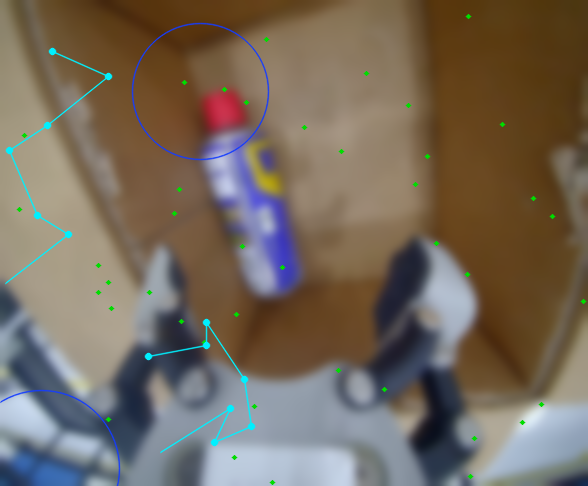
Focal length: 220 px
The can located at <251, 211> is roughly 6.3 centimetres across.
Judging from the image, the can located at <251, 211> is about 19.3 centimetres long.
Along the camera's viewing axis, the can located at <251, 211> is 19.4 centimetres out.
